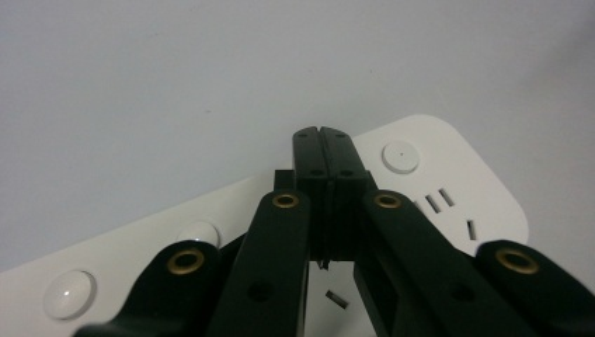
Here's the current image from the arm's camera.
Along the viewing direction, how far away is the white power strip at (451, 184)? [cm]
12.0
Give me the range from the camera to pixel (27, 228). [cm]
13.9
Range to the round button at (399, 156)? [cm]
12.4
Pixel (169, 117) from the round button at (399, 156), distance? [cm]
12.6
